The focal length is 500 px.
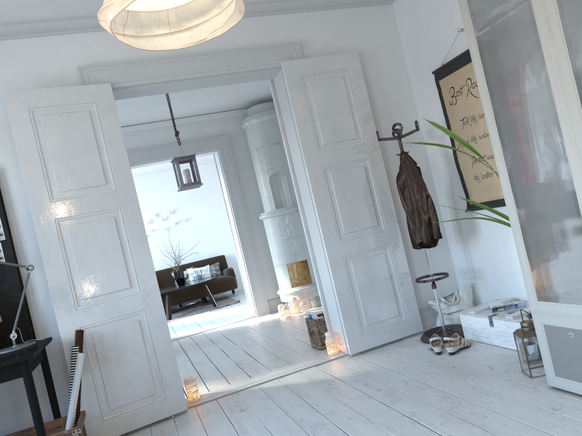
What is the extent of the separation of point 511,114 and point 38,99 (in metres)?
4.09

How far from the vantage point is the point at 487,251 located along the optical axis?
3.88 m

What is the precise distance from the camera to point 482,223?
3.85 m

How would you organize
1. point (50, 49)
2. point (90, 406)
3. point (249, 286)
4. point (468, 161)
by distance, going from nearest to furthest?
point (90, 406) < point (50, 49) < point (468, 161) < point (249, 286)

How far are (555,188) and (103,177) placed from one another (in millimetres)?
3762

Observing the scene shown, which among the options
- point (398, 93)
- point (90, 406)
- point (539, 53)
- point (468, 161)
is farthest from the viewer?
point (539, 53)

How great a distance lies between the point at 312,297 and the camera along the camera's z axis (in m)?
6.45

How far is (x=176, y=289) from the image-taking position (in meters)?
8.55

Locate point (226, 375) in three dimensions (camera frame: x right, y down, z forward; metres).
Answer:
(-0.54, 1.24, 4.23)

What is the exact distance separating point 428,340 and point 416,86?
2.09m

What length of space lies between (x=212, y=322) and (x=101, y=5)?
4874mm

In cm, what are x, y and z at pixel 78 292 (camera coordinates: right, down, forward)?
(-138, 42, 327)

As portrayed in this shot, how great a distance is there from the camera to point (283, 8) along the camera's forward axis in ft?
13.0

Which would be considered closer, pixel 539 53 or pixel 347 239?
pixel 347 239

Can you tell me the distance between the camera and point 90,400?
3228 mm

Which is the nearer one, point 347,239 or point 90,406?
point 90,406

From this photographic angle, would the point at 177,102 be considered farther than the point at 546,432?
Yes

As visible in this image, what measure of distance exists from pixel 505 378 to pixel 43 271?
294 cm

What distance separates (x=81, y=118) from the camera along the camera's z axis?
11.1 feet

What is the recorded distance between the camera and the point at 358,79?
13.4 ft

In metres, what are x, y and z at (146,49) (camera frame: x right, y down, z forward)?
(-0.35, -0.43, 1.22)

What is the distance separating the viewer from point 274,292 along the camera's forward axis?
6.95 m

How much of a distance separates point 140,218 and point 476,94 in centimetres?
251
